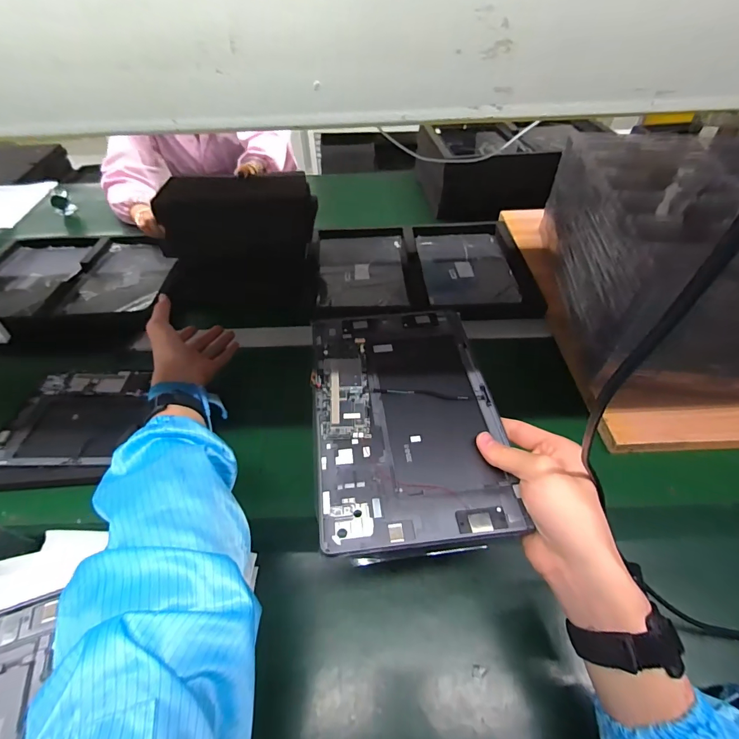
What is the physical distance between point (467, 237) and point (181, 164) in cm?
83.1

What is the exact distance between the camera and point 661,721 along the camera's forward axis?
24.2cm

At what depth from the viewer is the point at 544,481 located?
0.279m

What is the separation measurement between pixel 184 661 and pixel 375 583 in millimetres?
231

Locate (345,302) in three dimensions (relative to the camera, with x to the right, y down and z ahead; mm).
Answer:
(-45, -125, 722)

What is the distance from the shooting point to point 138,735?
7.46 inches

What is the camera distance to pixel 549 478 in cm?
27.9

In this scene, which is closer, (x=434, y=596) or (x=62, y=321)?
(x=434, y=596)

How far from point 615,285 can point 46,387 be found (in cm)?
82.0

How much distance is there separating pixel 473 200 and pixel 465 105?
82.0 centimetres

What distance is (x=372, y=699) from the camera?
1.157 ft

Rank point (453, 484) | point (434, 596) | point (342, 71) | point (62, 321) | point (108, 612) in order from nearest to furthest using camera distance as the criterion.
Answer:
point (342, 71) → point (108, 612) → point (453, 484) → point (434, 596) → point (62, 321)

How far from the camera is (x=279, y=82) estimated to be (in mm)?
148

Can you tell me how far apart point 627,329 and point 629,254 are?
9.0cm

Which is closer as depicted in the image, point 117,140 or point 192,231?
point 192,231

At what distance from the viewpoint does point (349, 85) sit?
0.149 meters

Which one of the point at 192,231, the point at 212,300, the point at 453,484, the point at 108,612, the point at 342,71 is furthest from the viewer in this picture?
the point at 212,300

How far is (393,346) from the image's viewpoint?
1.392ft

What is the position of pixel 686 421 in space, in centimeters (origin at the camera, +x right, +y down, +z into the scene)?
(41.8, 6.9, 51.2)

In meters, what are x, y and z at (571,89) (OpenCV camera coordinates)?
(0.080, -0.110, 0.153)

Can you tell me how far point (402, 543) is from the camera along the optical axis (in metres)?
0.289

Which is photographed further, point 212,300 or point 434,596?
point 212,300

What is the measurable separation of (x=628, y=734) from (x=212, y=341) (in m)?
0.600
